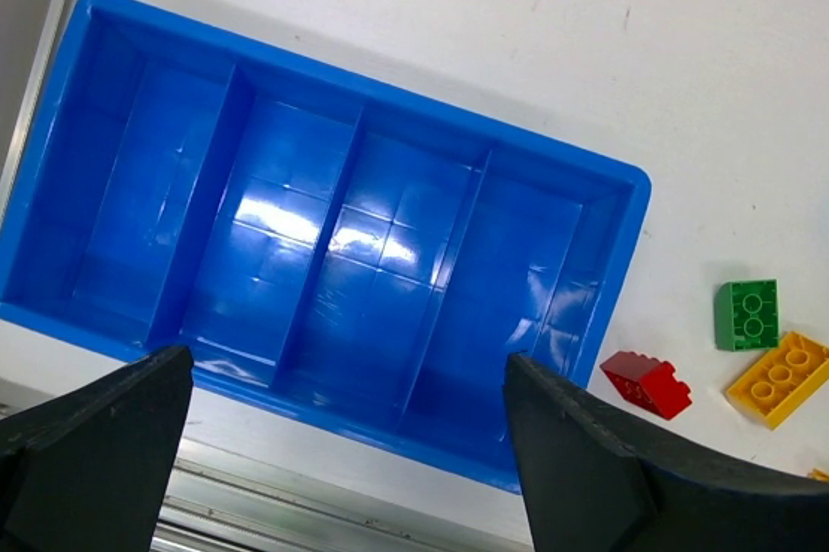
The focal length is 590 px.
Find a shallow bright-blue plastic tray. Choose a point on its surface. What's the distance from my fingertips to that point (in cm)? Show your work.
Where the fingertips would meet: at (342, 363), depth ≈ 14.9 cm
Shallow bright-blue plastic tray: at (352, 240), depth ≈ 41.2 cm
Forward = object depth − fingertip depth = 41.2 − 14.9 = 26.3 cm
Right of the fingertips ≈ -0.4 cm
Down from the fingertips ≈ -5.7 cm
Straight-line distance = √(forward² + right² + down²) = √(26.3² + (-0.4)² + (-5.7)²) = 26.9 cm
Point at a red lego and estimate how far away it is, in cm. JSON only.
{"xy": [646, 382], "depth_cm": 35.6}
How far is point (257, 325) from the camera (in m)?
0.41
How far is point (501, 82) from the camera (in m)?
0.41
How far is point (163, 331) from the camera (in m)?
0.38
